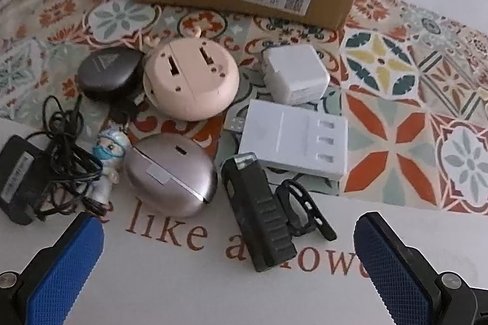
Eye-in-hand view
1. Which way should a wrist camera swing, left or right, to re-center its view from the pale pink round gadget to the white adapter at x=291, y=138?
right
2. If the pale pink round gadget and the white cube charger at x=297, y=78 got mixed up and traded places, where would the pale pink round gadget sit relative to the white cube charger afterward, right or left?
right
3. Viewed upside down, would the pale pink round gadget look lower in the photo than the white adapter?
yes
